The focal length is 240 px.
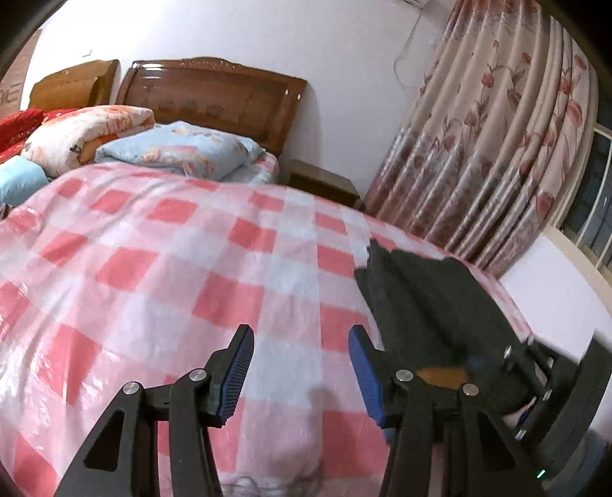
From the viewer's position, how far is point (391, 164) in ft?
4.667

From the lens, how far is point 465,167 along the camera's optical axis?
0.772 meters

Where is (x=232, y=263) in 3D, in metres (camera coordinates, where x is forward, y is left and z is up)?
(0.241, 0.073, 0.004)

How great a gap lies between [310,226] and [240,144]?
3.000 ft

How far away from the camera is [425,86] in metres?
1.102

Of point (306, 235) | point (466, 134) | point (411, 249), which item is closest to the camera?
point (306, 235)

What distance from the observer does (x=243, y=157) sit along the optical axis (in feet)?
3.429

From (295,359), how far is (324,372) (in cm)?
2.7

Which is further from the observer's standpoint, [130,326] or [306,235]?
[306,235]

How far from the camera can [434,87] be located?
1002mm

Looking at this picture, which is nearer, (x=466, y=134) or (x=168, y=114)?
(x=466, y=134)

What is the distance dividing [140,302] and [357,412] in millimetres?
198

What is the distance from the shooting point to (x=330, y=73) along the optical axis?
1.252 metres

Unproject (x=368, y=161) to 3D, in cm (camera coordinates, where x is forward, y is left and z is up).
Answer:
(165.6, -52.4, 82.5)

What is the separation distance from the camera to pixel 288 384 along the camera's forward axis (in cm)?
16.2

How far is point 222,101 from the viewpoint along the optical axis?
1.285m
